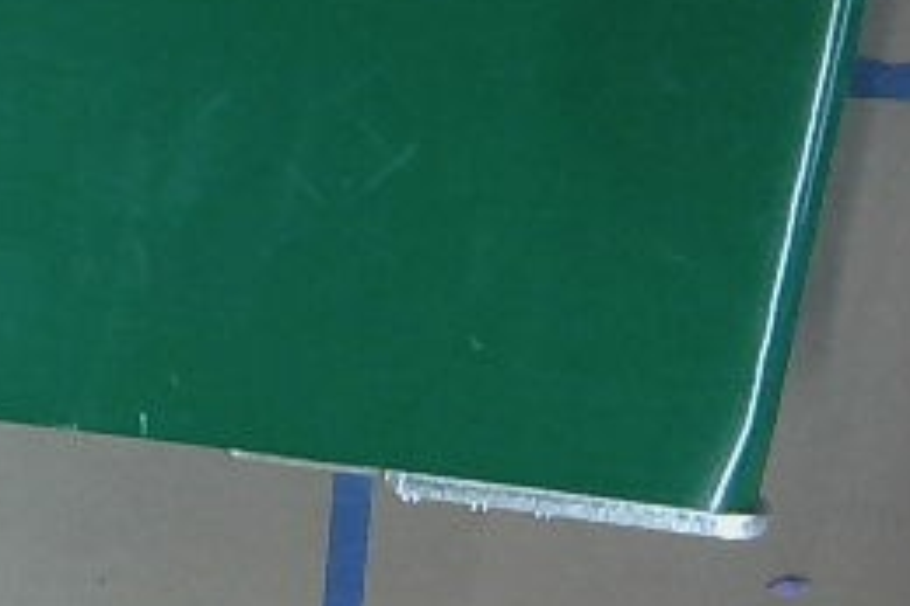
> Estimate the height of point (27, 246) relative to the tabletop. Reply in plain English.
Its height is 69 mm.
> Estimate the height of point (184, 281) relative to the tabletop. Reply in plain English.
Its height is 69 mm.
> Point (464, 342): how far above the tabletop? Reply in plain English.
It's 70 mm up.
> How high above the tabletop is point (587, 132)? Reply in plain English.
Its height is 69 mm.
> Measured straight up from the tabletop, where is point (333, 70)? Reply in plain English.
It's 68 mm up.
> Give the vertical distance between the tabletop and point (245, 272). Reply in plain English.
Its height is 69 mm.
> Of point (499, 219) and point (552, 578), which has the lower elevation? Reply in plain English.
Point (552, 578) is lower.
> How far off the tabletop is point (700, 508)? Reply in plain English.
It's 72 mm up.
